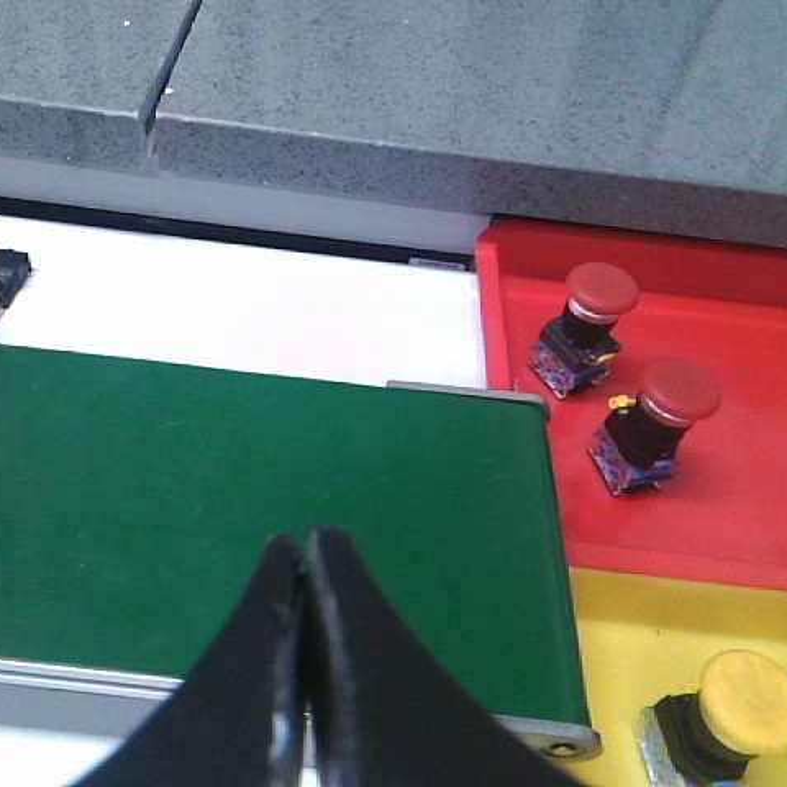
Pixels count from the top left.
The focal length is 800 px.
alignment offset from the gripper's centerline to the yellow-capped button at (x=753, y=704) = 16.0 cm right, 14.0 cm down
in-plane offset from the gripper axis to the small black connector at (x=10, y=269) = 18.2 cm left, 4.5 cm down
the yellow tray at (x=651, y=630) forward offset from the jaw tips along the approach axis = 21.6 cm
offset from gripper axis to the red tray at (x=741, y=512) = 23.3 cm right, 14.8 cm down
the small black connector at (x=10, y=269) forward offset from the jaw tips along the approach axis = 40.2 cm
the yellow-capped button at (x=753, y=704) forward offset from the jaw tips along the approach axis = 12.9 cm
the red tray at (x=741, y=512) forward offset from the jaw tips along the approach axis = 27.4 cm
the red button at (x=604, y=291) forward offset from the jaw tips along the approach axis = 31.8 cm
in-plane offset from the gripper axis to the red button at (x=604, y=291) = 16.2 cm right, 3.8 cm down
